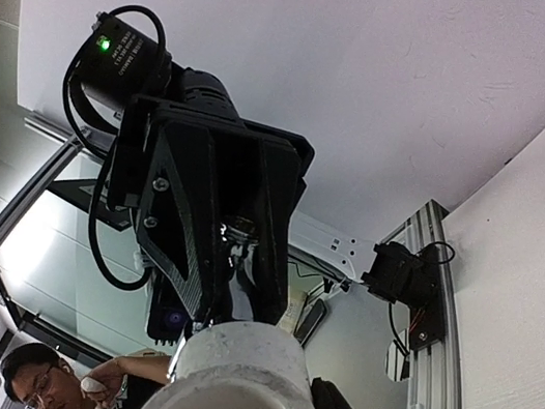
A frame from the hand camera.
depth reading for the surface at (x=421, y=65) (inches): 20
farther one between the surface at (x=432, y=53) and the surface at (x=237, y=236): surface at (x=432, y=53)
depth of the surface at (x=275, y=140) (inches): 7
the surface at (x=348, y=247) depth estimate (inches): 21
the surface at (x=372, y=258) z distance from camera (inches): 21
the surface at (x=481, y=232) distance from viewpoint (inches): 21
